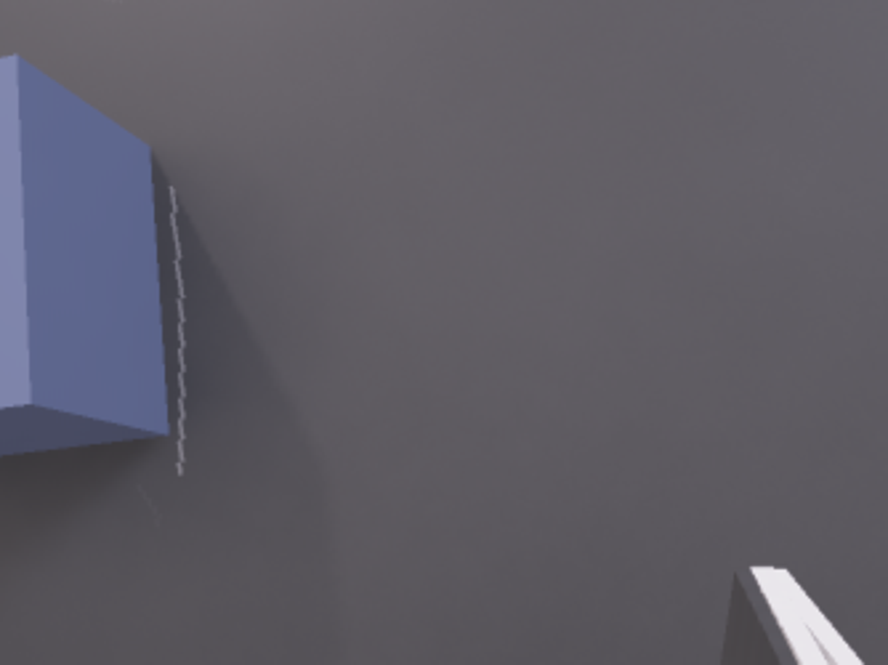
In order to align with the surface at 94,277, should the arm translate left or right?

Left, no doubt.

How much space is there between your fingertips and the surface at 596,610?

9.9 cm in a straight line.

